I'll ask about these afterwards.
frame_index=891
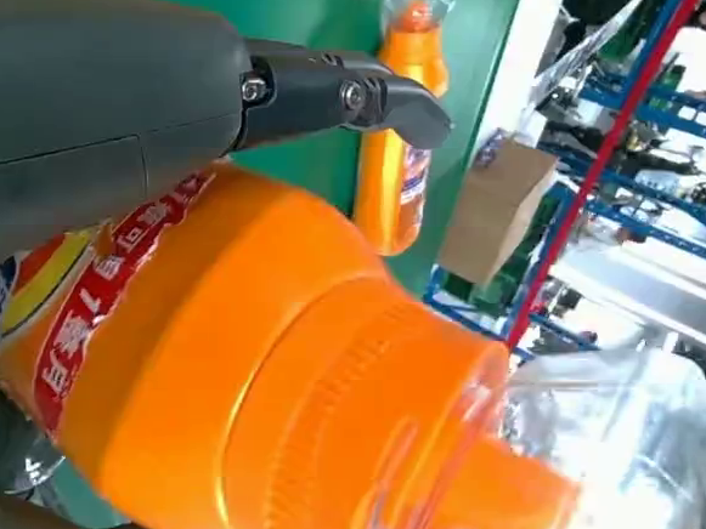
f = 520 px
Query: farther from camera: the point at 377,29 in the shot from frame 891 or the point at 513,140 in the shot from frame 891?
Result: the point at 513,140 in the shot from frame 891
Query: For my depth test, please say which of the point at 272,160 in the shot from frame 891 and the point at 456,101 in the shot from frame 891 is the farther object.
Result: the point at 456,101 in the shot from frame 891
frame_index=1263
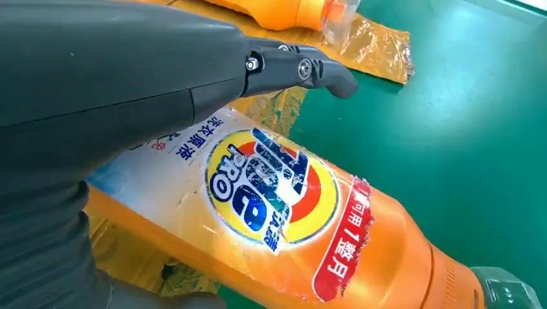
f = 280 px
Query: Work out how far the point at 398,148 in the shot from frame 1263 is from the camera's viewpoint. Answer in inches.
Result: 9.4 inches
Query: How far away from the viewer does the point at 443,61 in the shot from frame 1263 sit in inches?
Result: 12.8 inches
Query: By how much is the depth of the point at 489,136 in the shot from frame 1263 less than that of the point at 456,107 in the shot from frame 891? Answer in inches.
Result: 17.1 inches
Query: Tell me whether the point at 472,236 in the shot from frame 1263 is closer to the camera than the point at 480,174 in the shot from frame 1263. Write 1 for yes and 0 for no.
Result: 1
